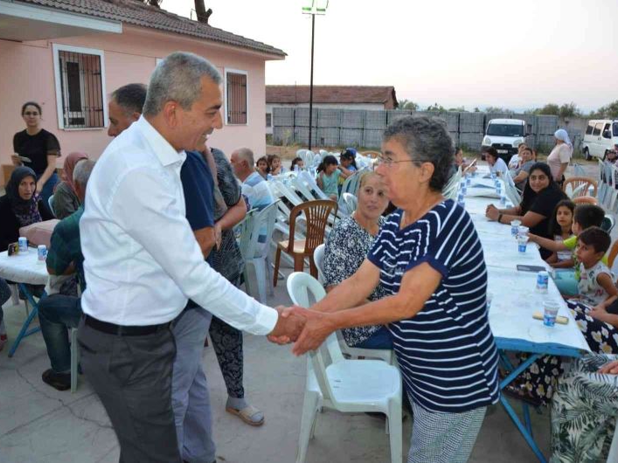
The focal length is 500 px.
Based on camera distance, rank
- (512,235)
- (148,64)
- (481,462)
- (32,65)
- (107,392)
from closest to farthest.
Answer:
1. (107,392)
2. (481,462)
3. (512,235)
4. (32,65)
5. (148,64)

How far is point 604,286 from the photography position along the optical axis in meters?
3.63

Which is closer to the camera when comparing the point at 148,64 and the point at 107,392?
the point at 107,392

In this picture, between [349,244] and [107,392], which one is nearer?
[107,392]

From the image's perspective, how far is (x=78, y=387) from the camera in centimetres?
348

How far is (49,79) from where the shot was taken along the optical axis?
34.4ft

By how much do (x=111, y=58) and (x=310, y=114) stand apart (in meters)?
5.64

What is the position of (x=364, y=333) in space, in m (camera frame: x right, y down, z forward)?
(0.33, 0.60, 2.96)

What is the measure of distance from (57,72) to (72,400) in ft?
30.8

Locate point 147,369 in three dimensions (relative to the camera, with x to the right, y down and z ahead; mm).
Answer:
(-523, 445, 1621)

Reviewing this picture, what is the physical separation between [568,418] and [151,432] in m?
1.96

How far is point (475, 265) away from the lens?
5.37 ft

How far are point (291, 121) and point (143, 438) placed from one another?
2881 cm

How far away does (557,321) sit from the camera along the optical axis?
2.62m

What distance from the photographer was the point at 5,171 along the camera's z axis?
388 inches

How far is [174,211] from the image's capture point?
1.49 m

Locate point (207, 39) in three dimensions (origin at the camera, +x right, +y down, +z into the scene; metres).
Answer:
(-2.84, -5.37, 14.04)

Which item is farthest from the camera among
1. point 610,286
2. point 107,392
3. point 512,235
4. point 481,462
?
point 512,235

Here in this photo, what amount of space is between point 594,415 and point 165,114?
2321mm

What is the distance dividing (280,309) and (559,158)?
893cm

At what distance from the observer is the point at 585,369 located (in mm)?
2474

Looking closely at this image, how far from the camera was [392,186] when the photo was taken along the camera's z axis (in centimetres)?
174

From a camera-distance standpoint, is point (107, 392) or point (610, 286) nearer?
point (107, 392)
